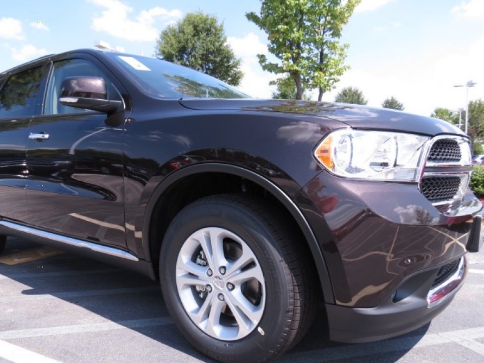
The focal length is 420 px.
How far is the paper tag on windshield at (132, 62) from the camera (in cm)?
289.1
